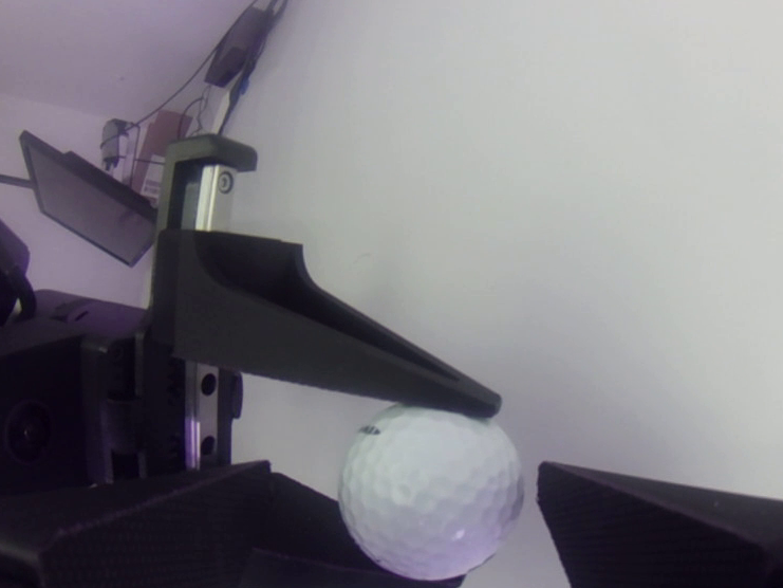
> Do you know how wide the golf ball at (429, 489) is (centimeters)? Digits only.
4.1
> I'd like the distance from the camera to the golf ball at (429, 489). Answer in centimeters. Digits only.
9.5
